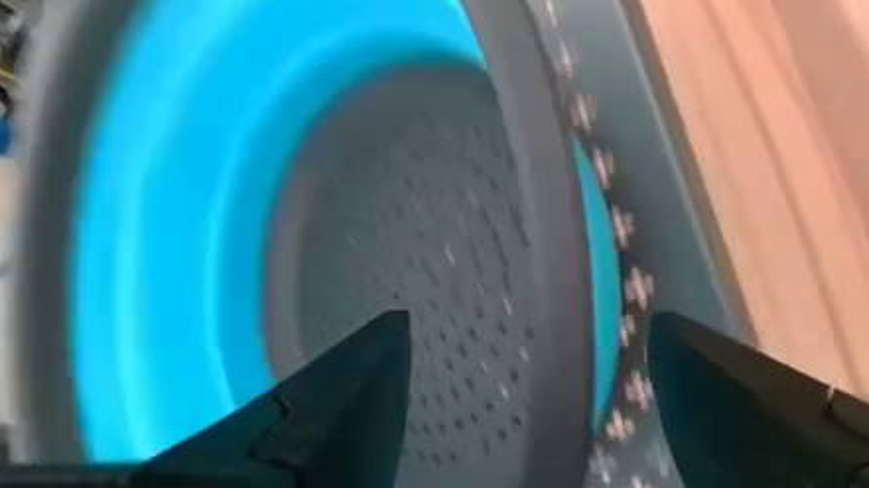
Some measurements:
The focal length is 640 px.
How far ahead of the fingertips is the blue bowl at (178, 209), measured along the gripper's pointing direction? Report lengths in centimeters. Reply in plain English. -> Looking down the gripper's axis, the fingertips are behind the blue bowl at (178, 209) by 9.9 centimeters.
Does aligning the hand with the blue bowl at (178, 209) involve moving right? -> No
